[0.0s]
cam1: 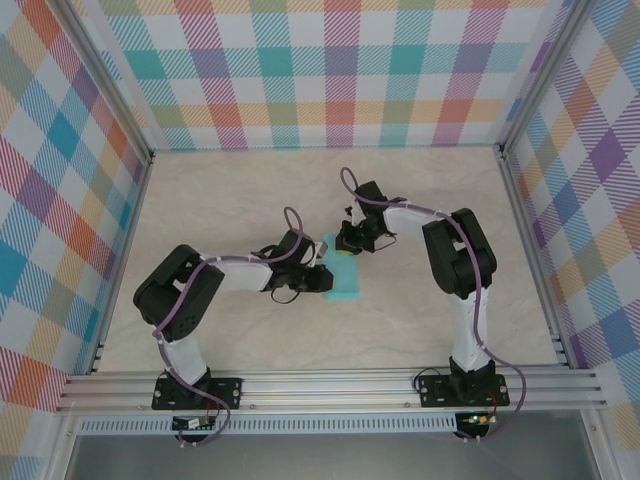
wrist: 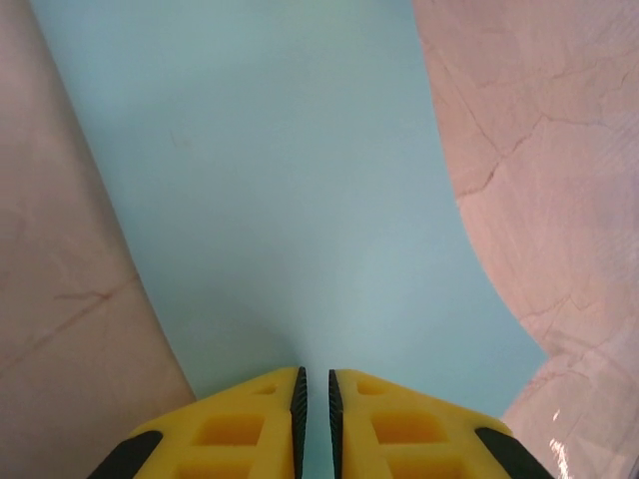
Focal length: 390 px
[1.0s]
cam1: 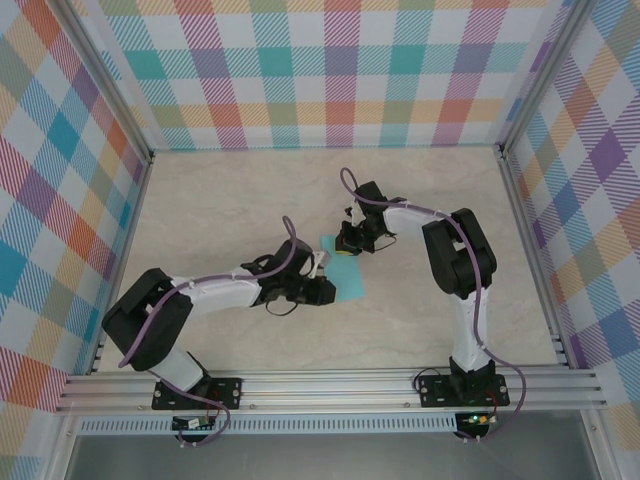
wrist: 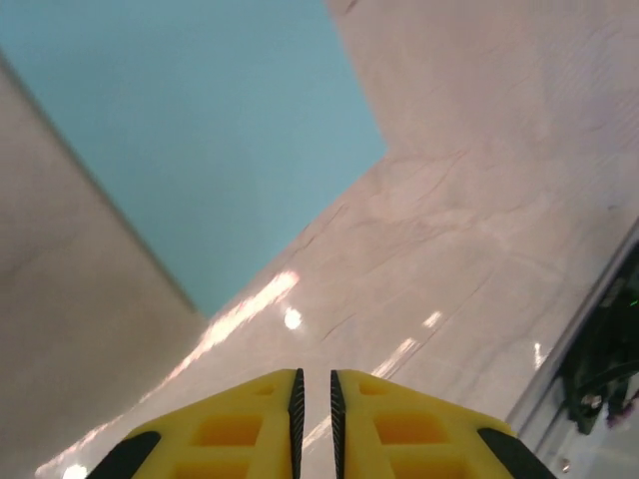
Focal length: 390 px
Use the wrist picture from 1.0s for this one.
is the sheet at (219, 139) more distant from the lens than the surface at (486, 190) No.
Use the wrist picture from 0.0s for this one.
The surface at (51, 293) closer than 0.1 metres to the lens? Yes.
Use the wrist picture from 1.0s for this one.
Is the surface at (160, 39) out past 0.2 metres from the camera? No.
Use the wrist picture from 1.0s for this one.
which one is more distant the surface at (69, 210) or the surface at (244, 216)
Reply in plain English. My answer is the surface at (244, 216).
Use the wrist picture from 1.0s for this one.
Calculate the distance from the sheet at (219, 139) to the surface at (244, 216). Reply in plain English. approx 0.024 metres
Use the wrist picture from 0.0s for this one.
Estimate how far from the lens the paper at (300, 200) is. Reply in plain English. The camera is 0.092 metres from the paper at (300, 200).
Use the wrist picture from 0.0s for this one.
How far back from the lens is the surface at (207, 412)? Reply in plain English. The camera is 0.069 metres from the surface at (207, 412).
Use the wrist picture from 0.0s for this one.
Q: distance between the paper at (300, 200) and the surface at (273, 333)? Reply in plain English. Just about 0.031 metres.
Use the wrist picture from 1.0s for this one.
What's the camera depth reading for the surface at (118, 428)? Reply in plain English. Around 0.102 metres.
